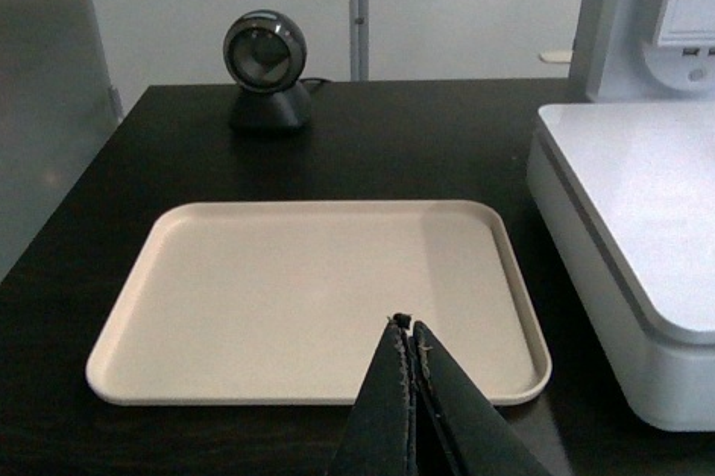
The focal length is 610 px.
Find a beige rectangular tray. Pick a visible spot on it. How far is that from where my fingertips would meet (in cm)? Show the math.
Where the fingertips would meet: pixel (404, 334), depth ≈ 10.0 cm
Beige rectangular tray: pixel (252, 303), depth ≈ 46.1 cm
Forward = object depth - fingertip depth = 46.1 - 10.0 = 36.1 cm
Right of the fingertips ≈ -8.4 cm
Down from the fingertips ≈ 5.9 cm
Total distance = √(forward² + right² + down²) = √(36.1² + (-8.4)² + 5.9²) = 37.5 cm
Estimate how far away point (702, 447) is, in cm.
34.7
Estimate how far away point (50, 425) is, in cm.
37.5
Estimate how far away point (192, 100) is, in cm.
78.4
